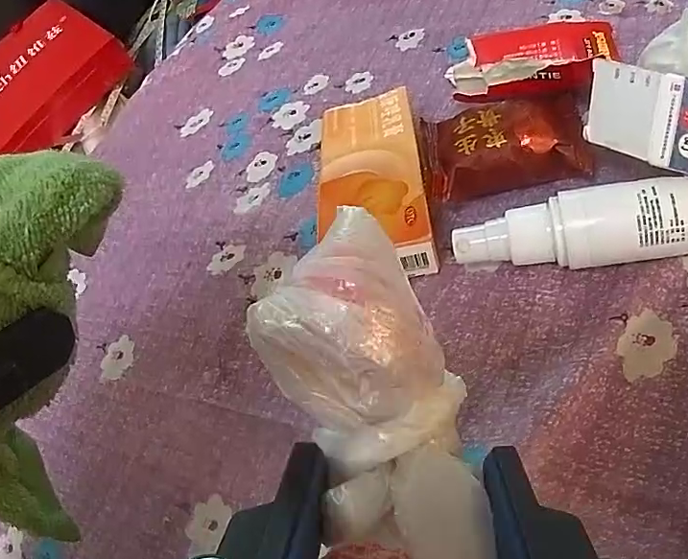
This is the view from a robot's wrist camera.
| z offset point 654,431 from the knotted plastic bag at 356,343 | 0.060 m. |
| distance the knotted plastic bag at 356,343 to point 605,502 | 0.113 m. |
| depth reading for point 49,205 | 0.161 m. |
| depth reading for point 628,57 | 0.272 m. |
| depth of point 605,502 | 0.164 m. |
| point 477,215 distance to camera | 0.249 m. |
| viewer distance to point 83,430 | 0.269 m. |
